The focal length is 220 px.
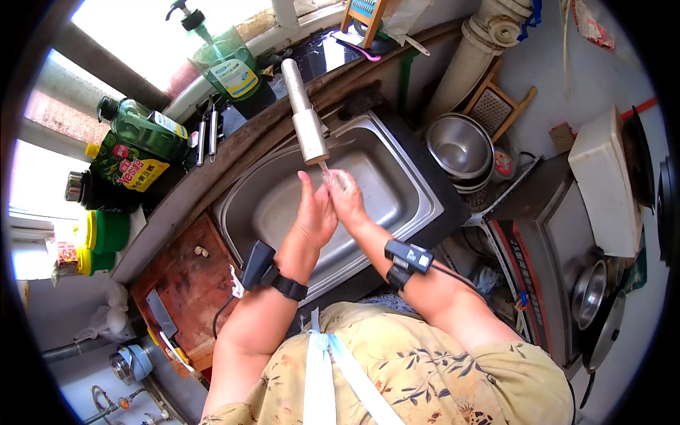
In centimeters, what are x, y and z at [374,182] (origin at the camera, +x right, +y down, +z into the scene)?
(10.4, -9.9, 73.6)

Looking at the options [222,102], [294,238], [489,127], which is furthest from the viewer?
[489,127]

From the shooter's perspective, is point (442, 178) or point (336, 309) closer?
point (336, 309)

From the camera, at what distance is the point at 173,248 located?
0.51 m

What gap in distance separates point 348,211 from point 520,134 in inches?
29.93

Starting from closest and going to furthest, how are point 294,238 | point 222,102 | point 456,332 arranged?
point 456,332 < point 294,238 < point 222,102

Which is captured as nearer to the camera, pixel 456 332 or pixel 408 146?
pixel 456 332

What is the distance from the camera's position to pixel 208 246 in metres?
0.53

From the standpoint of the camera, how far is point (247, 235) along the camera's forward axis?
0.73 m

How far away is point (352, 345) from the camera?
0.752 feet

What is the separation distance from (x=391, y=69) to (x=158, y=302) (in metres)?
1.04

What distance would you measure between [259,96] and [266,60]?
90 mm

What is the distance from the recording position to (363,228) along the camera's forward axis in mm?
368

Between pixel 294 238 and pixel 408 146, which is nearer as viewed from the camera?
pixel 294 238

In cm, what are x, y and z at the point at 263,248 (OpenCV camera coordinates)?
(-10.9, 5.0, 28.0)

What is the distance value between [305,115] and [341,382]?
0.30 meters

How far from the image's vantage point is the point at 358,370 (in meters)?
0.19

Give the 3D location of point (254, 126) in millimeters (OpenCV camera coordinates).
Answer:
(-206, -199, 450)

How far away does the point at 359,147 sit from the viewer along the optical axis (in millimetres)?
706

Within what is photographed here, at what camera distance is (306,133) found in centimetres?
23.3

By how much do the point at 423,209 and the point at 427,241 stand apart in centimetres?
8.8

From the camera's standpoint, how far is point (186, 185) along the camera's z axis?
0.44 metres

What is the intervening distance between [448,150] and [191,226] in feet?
2.96
